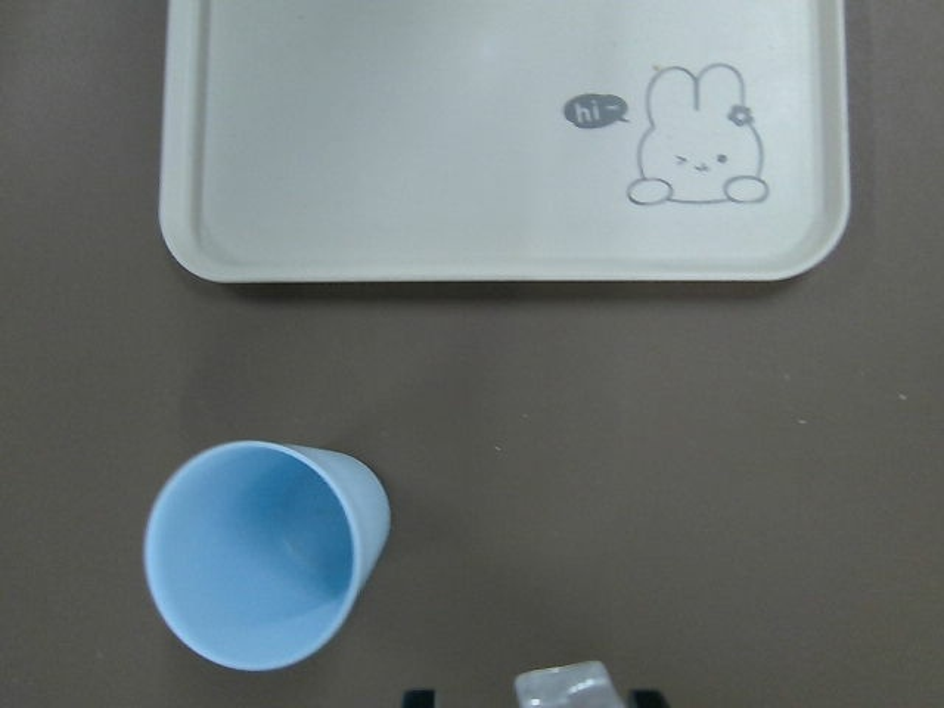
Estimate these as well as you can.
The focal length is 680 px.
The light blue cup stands 8.1 centimetres high.
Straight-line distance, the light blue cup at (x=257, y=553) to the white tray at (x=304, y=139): 19.2 centimetres.
